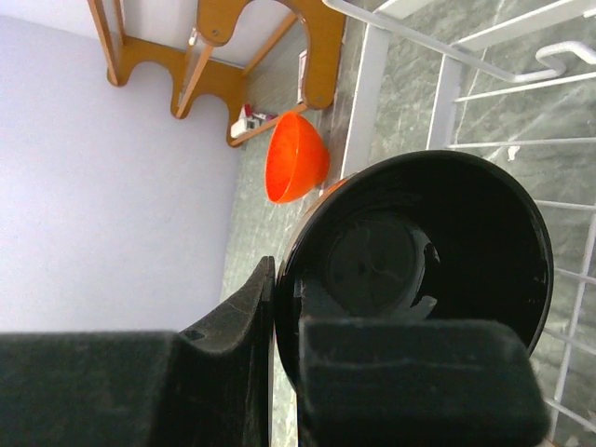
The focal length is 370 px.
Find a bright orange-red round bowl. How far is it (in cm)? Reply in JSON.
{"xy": [296, 165], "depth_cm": 40.4}
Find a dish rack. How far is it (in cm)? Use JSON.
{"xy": [382, 22], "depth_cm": 17.8}
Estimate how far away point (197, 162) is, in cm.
90.2
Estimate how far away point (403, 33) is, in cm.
18.3
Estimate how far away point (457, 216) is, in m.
0.154
